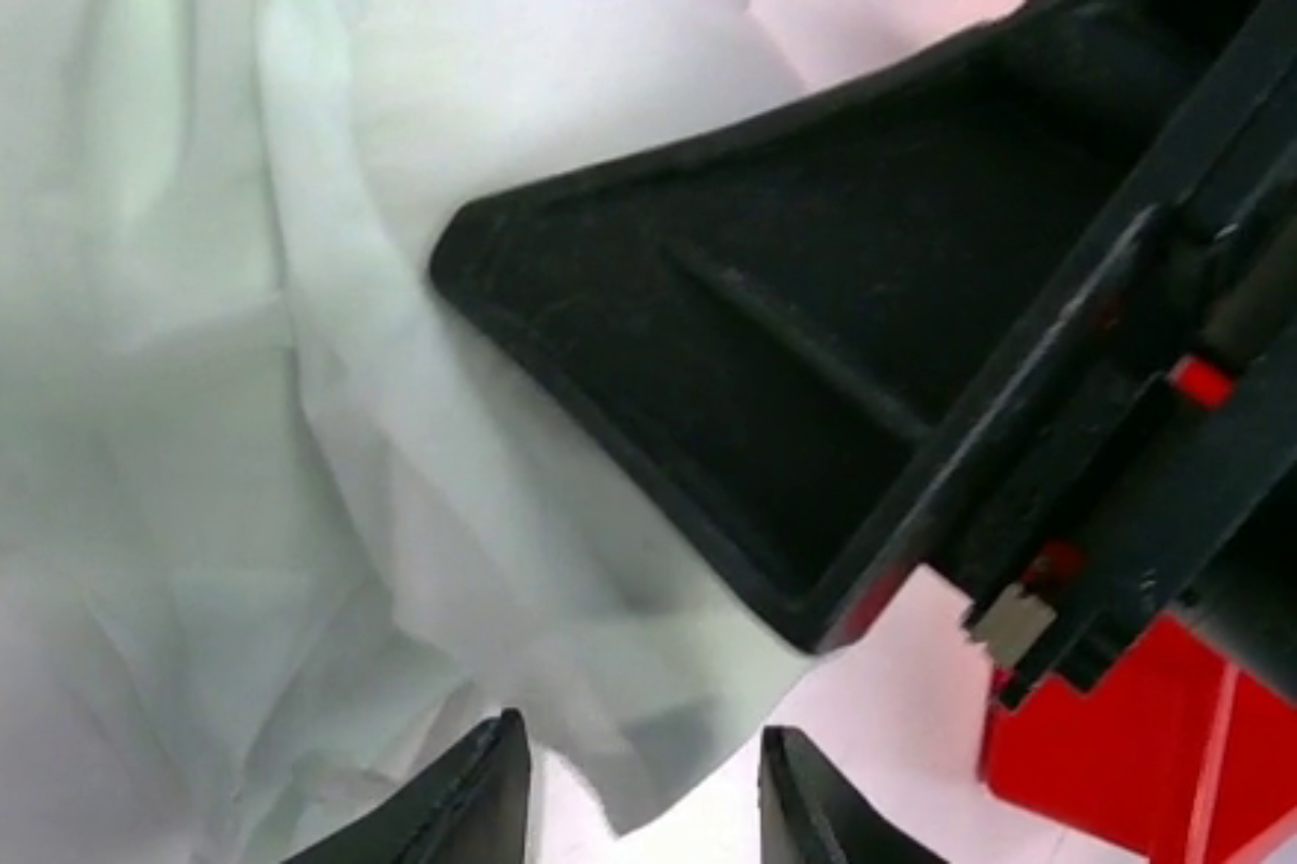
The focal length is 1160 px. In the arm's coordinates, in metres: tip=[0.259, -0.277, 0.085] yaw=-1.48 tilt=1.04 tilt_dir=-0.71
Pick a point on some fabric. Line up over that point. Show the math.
Fabric: at (110, 325)
Going straight down, the gripper lands at: (599, 730)
Gap right in the image ≈ -0.029 m
Gap up in the image ≈ 0.052 m
Image right, in the arm's axes = (cos(yaw), sin(yaw)) = (cos(-1.48), sin(-1.48)) = (0.091, -0.996)
Image up, in the arm's axes = (-sin(yaw), cos(yaw)) = (0.996, 0.091)
Move = gap right × image right + gap up × image up = -0.029 × (0.091, -0.996) + 0.052 × (0.996, 0.091) = (0.049, 0.034) m
Target = tip + move = (0.259, -0.277) + (0.049, 0.034) = (0.308, -0.243) m
Distance to move = √(0.049² + 0.034²) = 0.060 m
Lined up already (within 0.02 m)? 0.060 ≥ 0.02, so no
